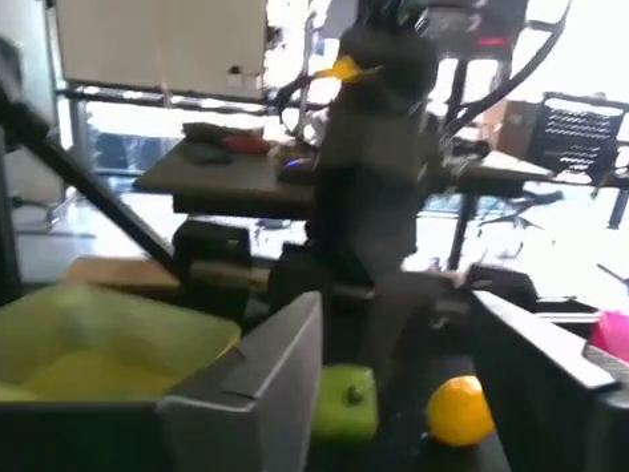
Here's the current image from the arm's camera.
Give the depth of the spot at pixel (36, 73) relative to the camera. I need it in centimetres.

~267.3cm

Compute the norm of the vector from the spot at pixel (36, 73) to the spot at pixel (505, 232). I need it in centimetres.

~342.1cm

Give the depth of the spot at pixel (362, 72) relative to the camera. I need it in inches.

~9.0in

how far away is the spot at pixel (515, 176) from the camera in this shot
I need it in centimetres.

~84.1cm

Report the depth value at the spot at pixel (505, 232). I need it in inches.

~136.1in

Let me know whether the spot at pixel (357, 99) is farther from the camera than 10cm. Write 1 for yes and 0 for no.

1

